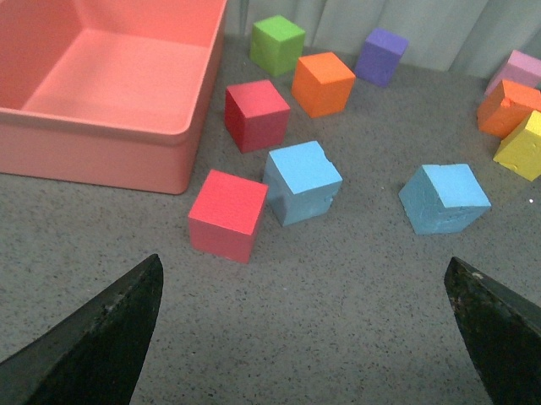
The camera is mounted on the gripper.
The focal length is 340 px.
the red foam cube located at (226, 213) est. width (cm):
6
distance camera to the red foam cube located at (226, 213) (cm):
30
distance the block located at (303, 180) to the red foam cube located at (226, 213) (cm):
8
